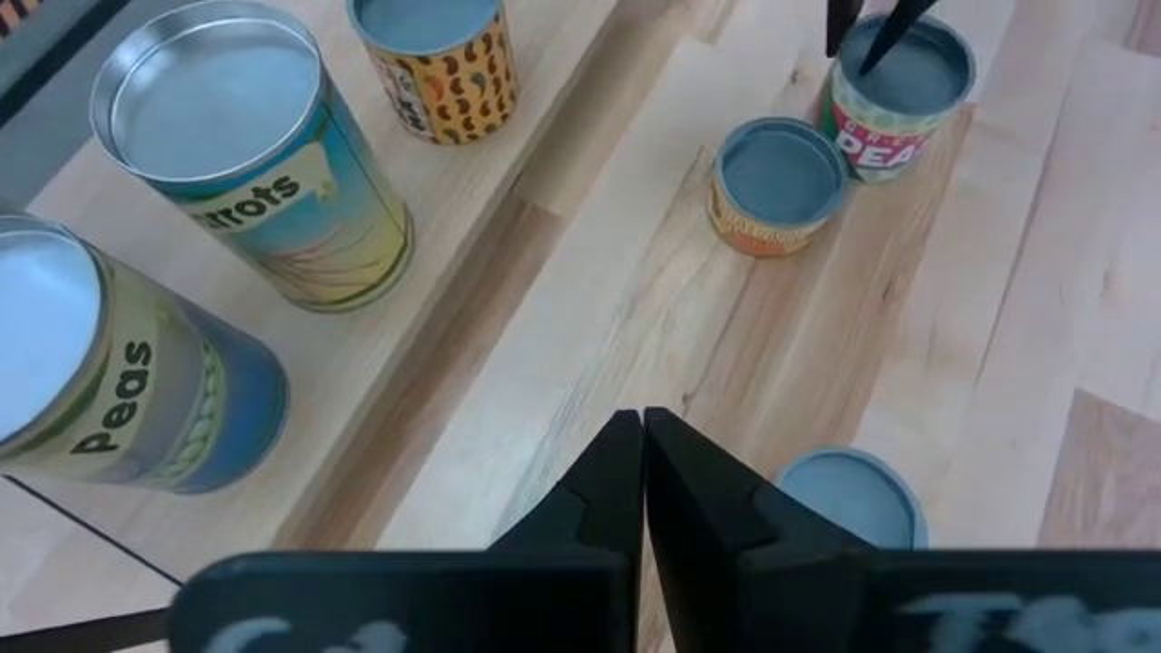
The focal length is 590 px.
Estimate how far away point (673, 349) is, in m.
0.30
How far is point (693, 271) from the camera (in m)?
0.31
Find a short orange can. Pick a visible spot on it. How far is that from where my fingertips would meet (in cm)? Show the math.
Where the fingertips would meet: pixel (640, 436), depth ≈ 11.0 cm
Short orange can: pixel (777, 182), depth ≈ 29.5 cm
Ahead = object depth − fingertip depth = 29.5 − 11.0 = 18.5 cm
Right of the fingertips ≈ 8.6 cm
Down from the fingertips ≈ -9.5 cm
Straight-line distance = √(ahead² + right² + down²) = √(18.5² + 8.6² + (-9.5)²) = 22.5 cm
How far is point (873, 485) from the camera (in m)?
0.24
